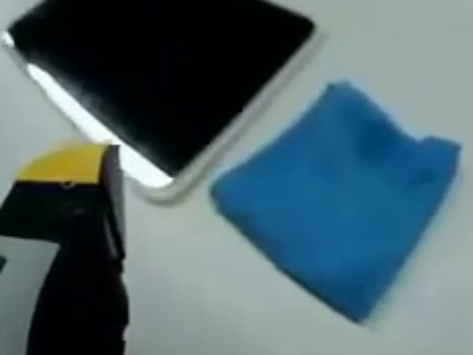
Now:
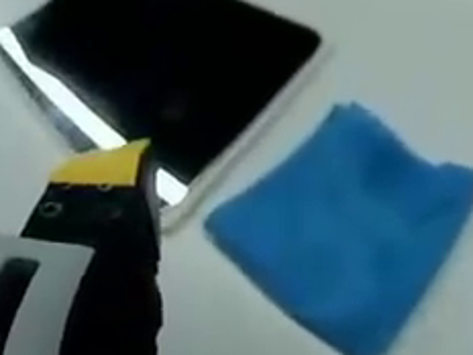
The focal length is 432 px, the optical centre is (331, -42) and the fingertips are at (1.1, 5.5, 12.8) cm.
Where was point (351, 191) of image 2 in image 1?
[344, 161]
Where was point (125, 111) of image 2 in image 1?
[127, 93]
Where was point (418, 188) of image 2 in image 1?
[405, 159]
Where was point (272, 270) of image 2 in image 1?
[271, 232]
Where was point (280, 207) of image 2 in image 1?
[279, 174]
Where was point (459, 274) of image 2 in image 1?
[443, 238]
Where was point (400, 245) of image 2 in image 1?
[388, 211]
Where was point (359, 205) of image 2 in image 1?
[352, 173]
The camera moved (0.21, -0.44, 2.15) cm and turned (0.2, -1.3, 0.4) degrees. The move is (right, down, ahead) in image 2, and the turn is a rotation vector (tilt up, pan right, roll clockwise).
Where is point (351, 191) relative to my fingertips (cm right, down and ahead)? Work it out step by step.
In image 1: (344, 161)
Lens distortion: too large to triangulate
Depth ≈ 17.7 cm
Right of the camera ≈ 0.9 cm
Down from the camera ≈ 10.7 cm
Offset = (right, down, depth) - fingertips = (0.9, 10.7, 17.7) - (1.1, 5.5, 12.8) = (-0.2, 5.2, 4.9) cm
Between the fingers? no
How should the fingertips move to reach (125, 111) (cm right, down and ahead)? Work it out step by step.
In image 1: (127, 93)
Lens distortion: too large to triangulate
Depth ≈ 22.2 cm
Right of the camera ≈ -12.1 cm
Down from the camera ≈ 9.0 cm
Offset = (right, down, depth) - fingertips = (-12.1, 9.0, 22.2) - (1.1, 5.5, 12.8) = (-13.2, 3.5, 9.4) cm
Between the fingers? no
